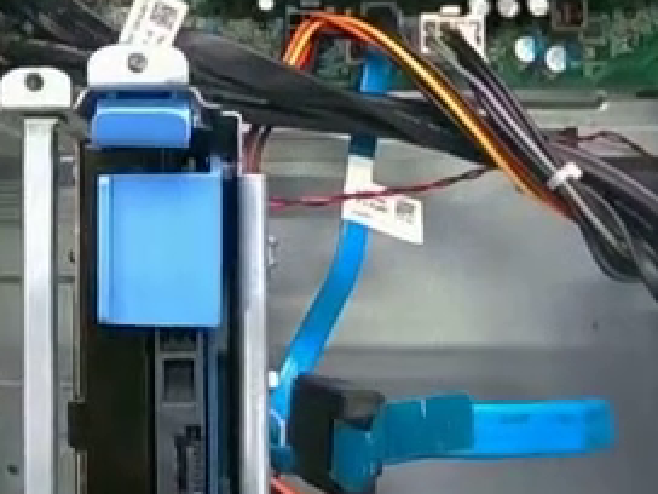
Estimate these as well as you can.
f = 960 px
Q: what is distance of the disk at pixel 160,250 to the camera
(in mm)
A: 164
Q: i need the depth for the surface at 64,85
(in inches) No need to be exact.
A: 6
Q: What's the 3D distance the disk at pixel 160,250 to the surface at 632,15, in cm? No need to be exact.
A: 21
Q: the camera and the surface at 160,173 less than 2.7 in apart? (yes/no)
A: No
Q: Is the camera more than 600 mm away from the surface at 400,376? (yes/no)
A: No
